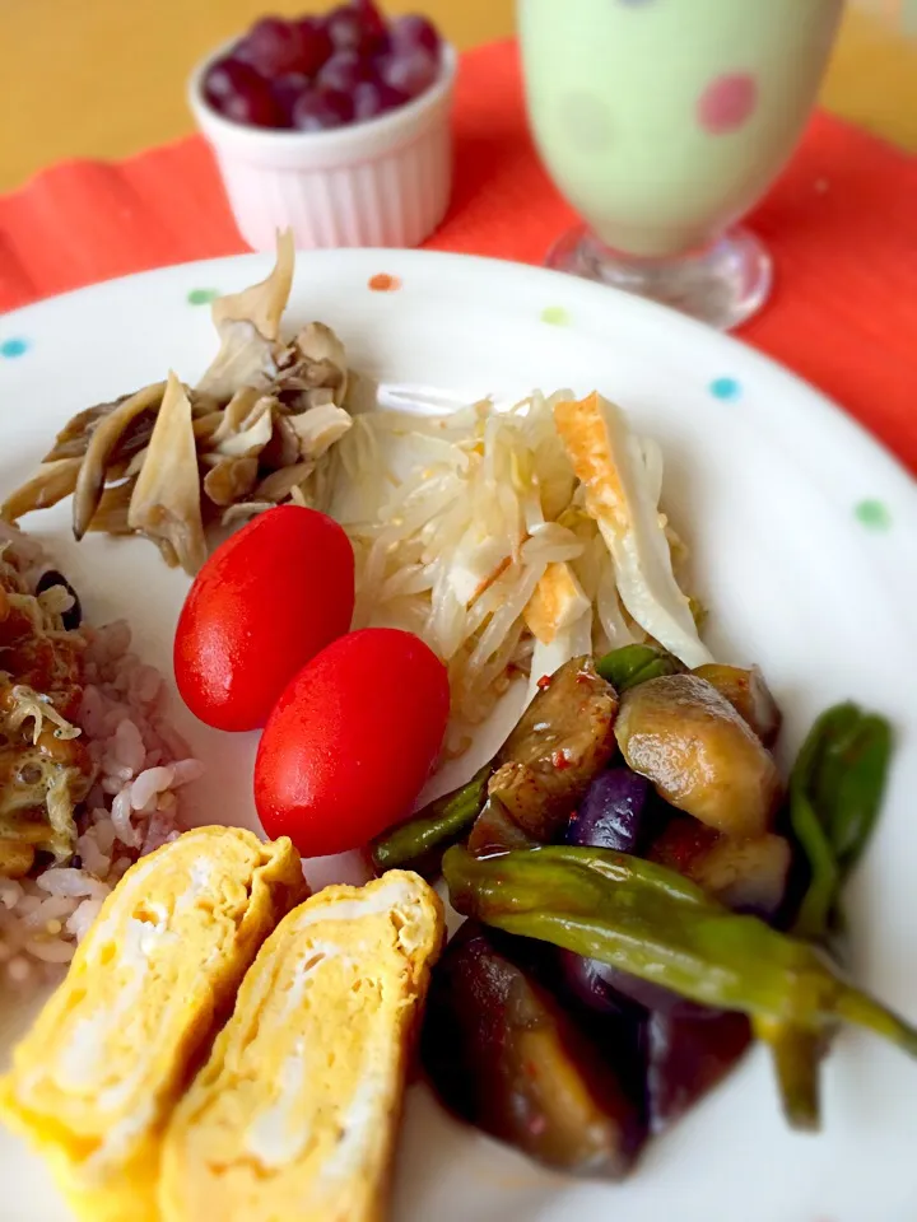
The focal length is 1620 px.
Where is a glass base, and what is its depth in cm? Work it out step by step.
Position in the image: (678, 279)
Edge pixels: (548, 256), (769, 287)
Size in the image = √((769 − 548)² + (287 − 256)²) = 223 px
Physical size ≈ 5.6 cm
Depth = focal length × physical size ÷ size in the image = 1620 × 5.6 ÷ 223 = 40.7 cm
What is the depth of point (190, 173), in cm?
46.0
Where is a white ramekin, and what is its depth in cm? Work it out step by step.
Position in the image: (339, 171)
Edge pixels: (222, 173), (451, 171)
Size in the image = √((451 − 222)² + (173 − 171)²) = 229 px
Physical size ≈ 5.8 cm
Depth = focal length × physical size ÷ size in the image = 1620 × 5.8 ÷ 229 = 41.0 cm
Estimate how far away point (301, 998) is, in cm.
27.9
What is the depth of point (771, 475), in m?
0.323
